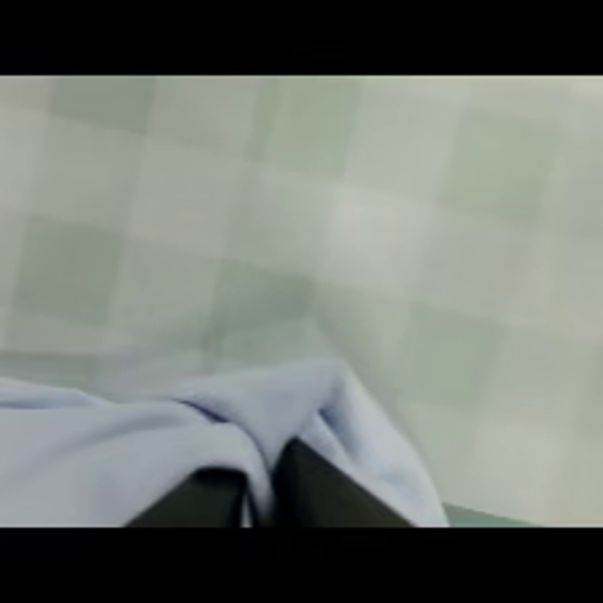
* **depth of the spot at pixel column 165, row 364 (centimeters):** 25.4
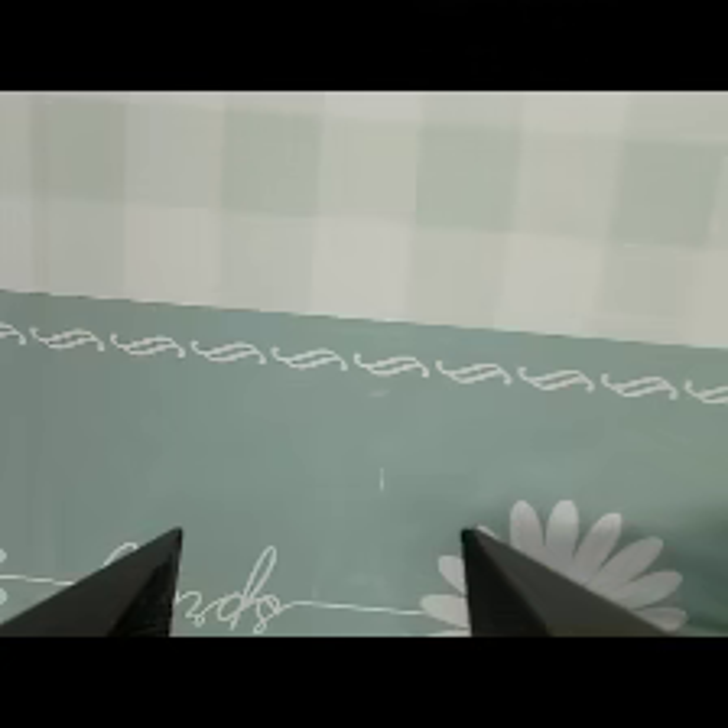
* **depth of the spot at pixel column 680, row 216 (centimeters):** 30.8
